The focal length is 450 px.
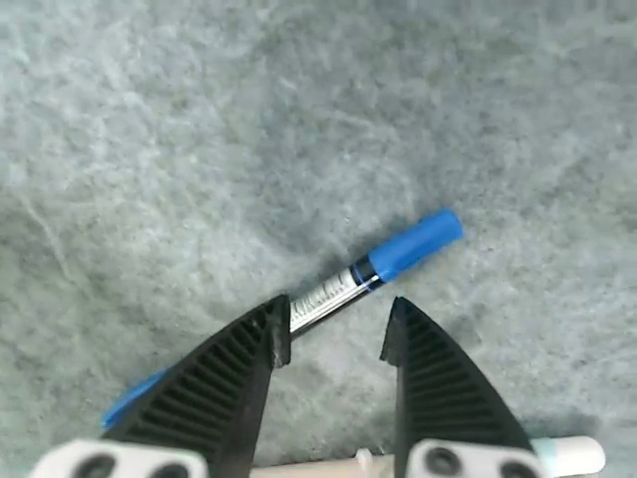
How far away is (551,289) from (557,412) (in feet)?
0.151

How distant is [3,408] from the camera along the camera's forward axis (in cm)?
16.9

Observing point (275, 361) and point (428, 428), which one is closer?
point (428, 428)

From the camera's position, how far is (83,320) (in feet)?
0.497

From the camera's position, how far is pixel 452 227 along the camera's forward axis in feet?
0.398

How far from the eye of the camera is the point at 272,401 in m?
0.156

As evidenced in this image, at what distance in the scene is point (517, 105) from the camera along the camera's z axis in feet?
0.385

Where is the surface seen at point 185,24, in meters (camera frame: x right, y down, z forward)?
(-0.037, -0.056, 0.118)

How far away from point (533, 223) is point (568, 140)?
2.4 cm

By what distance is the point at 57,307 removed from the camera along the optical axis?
0.151m

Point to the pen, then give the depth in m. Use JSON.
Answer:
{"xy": [383, 261], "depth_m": 0.125}

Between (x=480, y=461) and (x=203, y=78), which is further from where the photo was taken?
(x=203, y=78)

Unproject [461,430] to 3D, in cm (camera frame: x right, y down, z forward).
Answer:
(2.5, 3.5, 8.3)

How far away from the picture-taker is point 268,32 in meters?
0.117

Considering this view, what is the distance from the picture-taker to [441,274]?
0.443ft

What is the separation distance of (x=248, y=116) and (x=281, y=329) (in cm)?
5.9

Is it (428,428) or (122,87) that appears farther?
(122,87)
